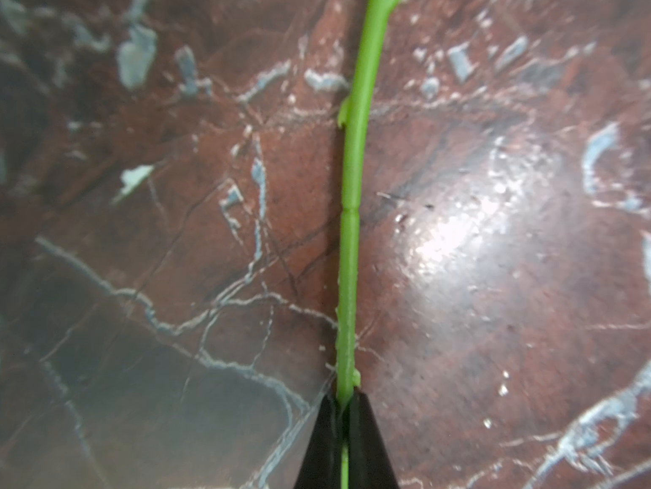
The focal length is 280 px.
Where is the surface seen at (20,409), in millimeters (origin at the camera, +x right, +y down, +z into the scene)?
(-105, 53, 105)

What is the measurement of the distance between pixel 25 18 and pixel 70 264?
5.6 cm

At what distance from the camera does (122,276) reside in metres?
0.087

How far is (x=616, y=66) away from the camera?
0.208ft

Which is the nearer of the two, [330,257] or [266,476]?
[330,257]

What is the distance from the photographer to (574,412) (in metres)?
0.099

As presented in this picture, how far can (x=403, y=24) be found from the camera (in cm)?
6.3

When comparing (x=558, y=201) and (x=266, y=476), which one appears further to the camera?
(x=266, y=476)

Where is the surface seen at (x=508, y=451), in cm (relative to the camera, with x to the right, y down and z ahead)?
(7.2, 7.6, 10.7)

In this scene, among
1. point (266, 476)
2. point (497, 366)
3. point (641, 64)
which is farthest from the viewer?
point (266, 476)

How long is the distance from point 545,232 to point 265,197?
0.080 metres

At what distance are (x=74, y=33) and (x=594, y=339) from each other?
0.164 meters

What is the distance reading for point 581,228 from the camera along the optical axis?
0.077 m

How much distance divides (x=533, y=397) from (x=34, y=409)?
0.577 ft

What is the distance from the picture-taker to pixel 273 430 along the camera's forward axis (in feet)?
0.347

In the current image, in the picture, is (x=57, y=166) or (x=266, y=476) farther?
(x=266, y=476)

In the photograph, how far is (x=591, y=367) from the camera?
3.64 inches

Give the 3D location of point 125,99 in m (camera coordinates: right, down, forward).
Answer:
(-0.047, -0.032, 0.071)

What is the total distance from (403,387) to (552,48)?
100 millimetres

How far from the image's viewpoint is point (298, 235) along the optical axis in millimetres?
80

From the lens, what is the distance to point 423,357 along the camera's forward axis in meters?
0.093

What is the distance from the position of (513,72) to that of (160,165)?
0.294 ft

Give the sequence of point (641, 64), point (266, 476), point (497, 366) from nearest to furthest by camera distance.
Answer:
point (641, 64), point (497, 366), point (266, 476)
